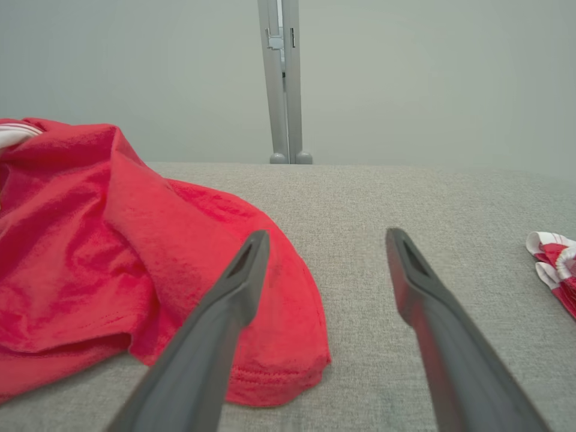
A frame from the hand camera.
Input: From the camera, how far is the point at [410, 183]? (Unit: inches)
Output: 13.2 inches
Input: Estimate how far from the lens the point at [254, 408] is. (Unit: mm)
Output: 152 millimetres
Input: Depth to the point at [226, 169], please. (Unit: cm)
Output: 38.4 centimetres
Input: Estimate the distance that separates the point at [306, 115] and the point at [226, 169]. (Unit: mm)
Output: 325 millimetres
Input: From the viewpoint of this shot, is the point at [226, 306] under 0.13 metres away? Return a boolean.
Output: true
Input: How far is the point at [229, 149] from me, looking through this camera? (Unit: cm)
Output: 70.1 centimetres
